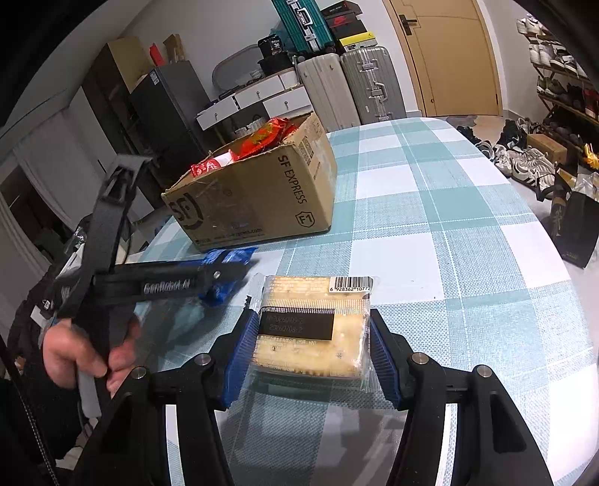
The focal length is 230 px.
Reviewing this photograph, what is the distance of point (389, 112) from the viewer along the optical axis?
1346 mm

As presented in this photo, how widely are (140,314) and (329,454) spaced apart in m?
0.33

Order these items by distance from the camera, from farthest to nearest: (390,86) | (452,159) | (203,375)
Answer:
1. (390,86)
2. (452,159)
3. (203,375)

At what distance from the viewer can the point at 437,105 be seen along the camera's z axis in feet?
5.11

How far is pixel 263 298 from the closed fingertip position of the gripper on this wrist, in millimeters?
31

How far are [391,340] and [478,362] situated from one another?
80 millimetres

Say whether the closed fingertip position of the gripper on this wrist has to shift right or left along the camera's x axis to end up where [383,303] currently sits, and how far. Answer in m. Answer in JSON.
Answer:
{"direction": "right", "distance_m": 0.053}

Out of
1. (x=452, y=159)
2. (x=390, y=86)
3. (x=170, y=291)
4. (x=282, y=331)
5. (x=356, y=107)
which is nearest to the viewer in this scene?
(x=282, y=331)

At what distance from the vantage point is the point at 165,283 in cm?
13.7

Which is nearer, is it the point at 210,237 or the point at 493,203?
the point at 493,203

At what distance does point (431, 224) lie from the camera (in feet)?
0.65

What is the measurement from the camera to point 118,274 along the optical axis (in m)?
0.11

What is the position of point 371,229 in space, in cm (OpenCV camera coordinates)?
(6.2, -2.9, 22.3)

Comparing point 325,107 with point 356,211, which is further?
point 325,107

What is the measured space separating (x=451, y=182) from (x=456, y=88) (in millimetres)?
2244

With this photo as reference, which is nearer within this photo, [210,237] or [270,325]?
[270,325]

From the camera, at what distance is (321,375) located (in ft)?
0.32

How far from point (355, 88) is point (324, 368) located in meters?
1.75

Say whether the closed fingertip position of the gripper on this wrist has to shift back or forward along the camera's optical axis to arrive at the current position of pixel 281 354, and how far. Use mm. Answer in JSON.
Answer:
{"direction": "back", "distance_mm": 25}

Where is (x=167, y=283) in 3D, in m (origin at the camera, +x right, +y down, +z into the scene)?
(-0.100, 0.017, 0.138)

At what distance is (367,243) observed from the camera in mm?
211

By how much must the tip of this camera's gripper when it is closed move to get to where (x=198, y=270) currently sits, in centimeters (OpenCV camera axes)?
(-8.4, -2.8, 2.7)

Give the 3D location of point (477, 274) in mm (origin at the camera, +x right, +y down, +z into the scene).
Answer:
(130, 12, 145)

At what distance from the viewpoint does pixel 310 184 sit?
20.2 cm

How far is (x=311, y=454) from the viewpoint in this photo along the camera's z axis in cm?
10.3

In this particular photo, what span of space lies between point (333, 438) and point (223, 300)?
0.539ft

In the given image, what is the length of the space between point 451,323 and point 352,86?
1.71 metres
